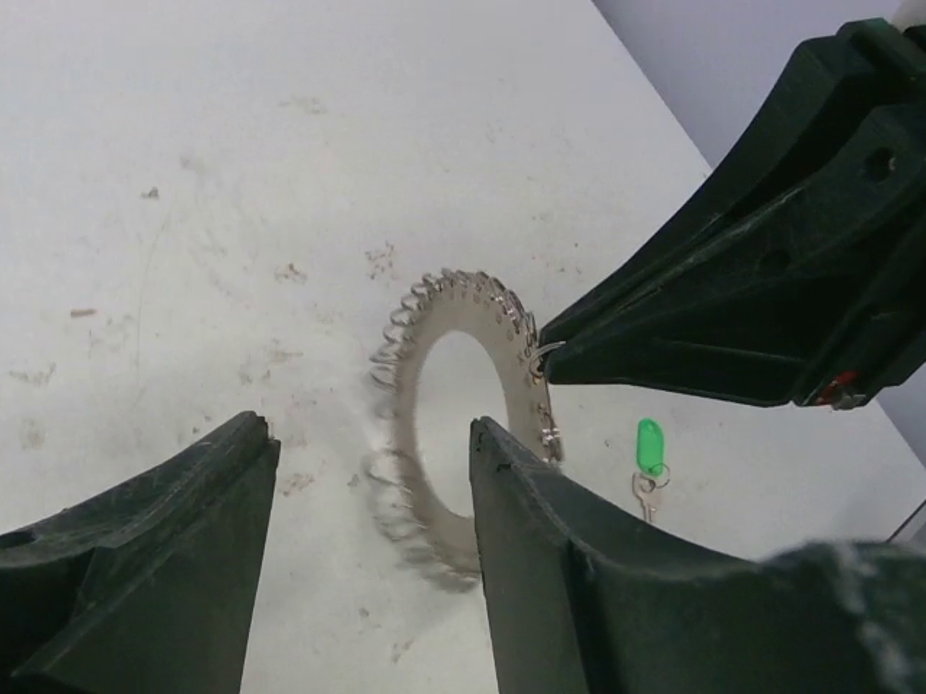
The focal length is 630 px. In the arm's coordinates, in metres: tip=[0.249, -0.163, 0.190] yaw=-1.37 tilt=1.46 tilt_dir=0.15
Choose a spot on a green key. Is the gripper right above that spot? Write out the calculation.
Green key: at (650, 447)
Where the gripper would land: (203, 579)
Error right in the picture: about 0.305 m
Error up in the picture: about 0.125 m
Picture right, in the arm's axes = (cos(yaw), sin(yaw)) = (cos(-1.37), sin(-1.37)) = (0.199, -0.980)
Picture up, in the arm's axes = (-sin(yaw), cos(yaw)) = (0.980, 0.199)
Move = error right * picture right + error up * picture up = 0.305 * (0.199, -0.980) + 0.125 * (0.980, 0.199) = (0.183, -0.274) m
Target = tip + move = (0.249, -0.163) + (0.183, -0.274) = (0.432, -0.437) m
Distance to move = sqrt(0.183^2 + (-0.274)^2) = 0.329 m
Lined up (within 0.02 m)? 0.329 >= 0.02, so no
